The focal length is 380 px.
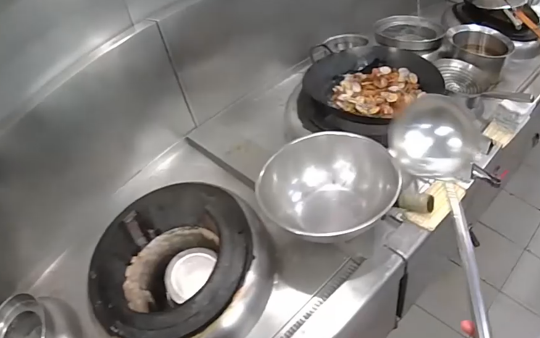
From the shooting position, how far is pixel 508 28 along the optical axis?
1.63m

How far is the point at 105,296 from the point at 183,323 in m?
0.24

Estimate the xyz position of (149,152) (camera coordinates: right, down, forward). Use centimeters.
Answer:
(-46.8, -7.8, 142.9)

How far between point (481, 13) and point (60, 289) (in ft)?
7.49

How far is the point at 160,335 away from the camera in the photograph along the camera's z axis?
0.81 metres

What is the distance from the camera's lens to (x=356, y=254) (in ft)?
3.15

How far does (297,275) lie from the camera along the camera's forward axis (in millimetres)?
968

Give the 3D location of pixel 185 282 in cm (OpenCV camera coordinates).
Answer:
(-23.7, 29.1, 98.1)

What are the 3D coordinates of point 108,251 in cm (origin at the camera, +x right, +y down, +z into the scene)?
(-45.9, 20.3, 98.4)

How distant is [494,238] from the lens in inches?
64.10

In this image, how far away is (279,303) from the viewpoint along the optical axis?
2.996ft

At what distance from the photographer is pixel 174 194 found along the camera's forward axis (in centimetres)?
112.6

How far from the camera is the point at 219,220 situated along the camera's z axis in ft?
3.17

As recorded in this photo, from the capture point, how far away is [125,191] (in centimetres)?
141.5
